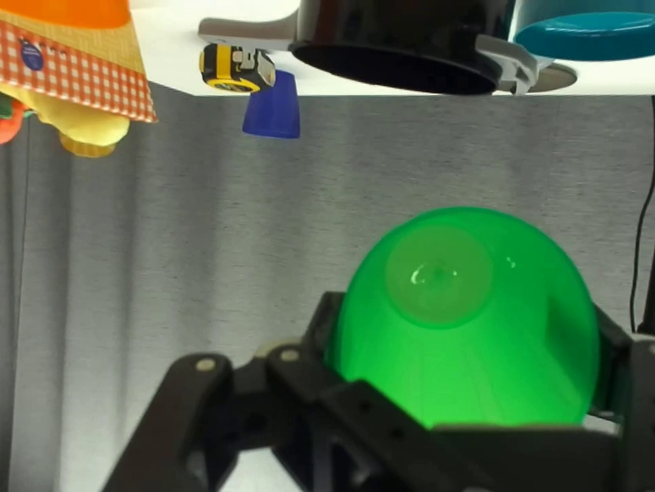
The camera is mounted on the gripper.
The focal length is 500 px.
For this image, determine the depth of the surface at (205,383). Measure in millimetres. Roughly 107 mm.
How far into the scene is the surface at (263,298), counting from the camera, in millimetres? That's 1151 mm.
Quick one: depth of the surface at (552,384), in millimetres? Somewhere near 140 mm.
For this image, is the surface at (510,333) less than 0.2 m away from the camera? Yes
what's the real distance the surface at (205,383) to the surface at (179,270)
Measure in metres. Estimated: 1.188 m.
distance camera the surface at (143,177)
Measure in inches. Close to 49.8 in.
